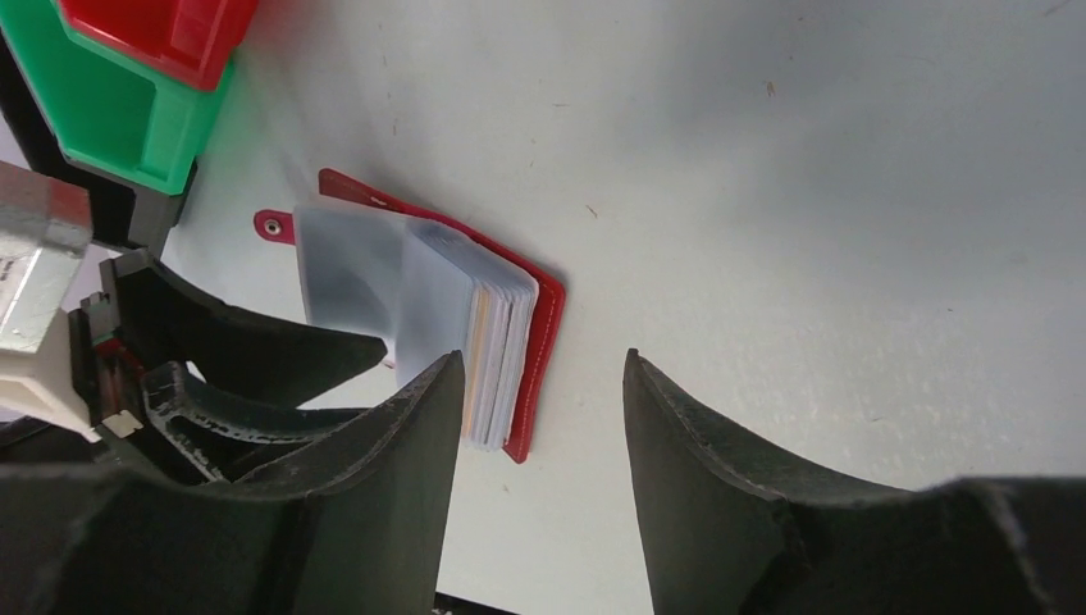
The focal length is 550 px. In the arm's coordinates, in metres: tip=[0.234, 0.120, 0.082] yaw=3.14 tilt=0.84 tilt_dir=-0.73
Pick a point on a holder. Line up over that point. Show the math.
Holder: at (543, 322)
Spot straight below the gripper: (671, 297)
Error right in the image ≈ -0.057 m
Error up in the image ≈ -0.024 m
Image right, in the arm's axes = (cos(yaw), sin(yaw)) = (cos(3.14), sin(3.14)) = (-1.000, 0.002)
Image up, in the arm's axes = (-sin(yaw), cos(yaw)) = (-0.002, -1.000)
Move = error right × image right + error up × image up = -0.057 × (-1.000, 0.002) + (-0.024) × (-0.002, -1.000) = (0.057, 0.024) m
Target = tip + move = (0.234, 0.120) + (0.057, 0.024) = (0.291, 0.144) m
Length of the move = √(0.057² + 0.024²) = 0.062 m
Already lined up (within 0.02 m)? 0.062 ≥ 0.02, so no
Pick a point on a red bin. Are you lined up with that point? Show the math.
Red bin: at (167, 31)
Spot straight below the gripper: (671, 297)
Error right in the image ≈ -0.288 m
Error up in the image ≈ 0.102 m
Image right, in the arm's axes = (cos(yaw), sin(yaw)) = (cos(3.14), sin(3.14)) = (-1.000, 0.002)
Image up, in the arm's axes = (-sin(yaw), cos(yaw)) = (-0.002, -1.000)
Move = error right × image right + error up × image up = -0.288 × (-1.000, 0.002) + 0.102 × (-0.002, -1.000) = (0.288, -0.103) m
Target = tip + move = (0.234, 0.120) + (0.288, -0.103) = (0.522, 0.017) m
Length of the move = √(0.288² + (-0.103)²) = 0.306 m
Lined up (within 0.02 m)? 0.306 ≥ 0.02, so no
